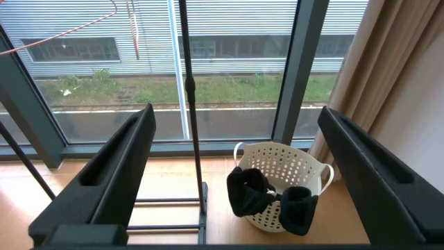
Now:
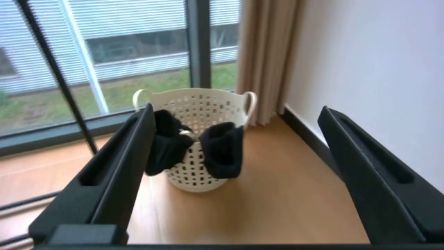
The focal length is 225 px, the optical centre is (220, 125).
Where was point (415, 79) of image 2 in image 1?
out of view
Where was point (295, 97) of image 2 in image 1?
[386, 122]
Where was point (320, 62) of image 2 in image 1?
[434, 90]
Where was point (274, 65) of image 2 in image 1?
[373, 86]
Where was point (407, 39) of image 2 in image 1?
out of view
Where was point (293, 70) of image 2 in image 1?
[392, 93]
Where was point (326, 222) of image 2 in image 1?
out of view
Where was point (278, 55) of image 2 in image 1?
[380, 76]
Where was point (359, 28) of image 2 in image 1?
out of view
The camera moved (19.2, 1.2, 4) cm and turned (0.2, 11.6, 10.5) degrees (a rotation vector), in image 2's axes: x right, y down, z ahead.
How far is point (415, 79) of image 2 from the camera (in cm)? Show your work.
Match in image 1: out of view, so can't triangulate
Depth: about 74.4 cm
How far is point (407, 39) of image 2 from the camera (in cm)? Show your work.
Match in image 1: out of view, so can't triangulate
Depth: about 73.9 cm
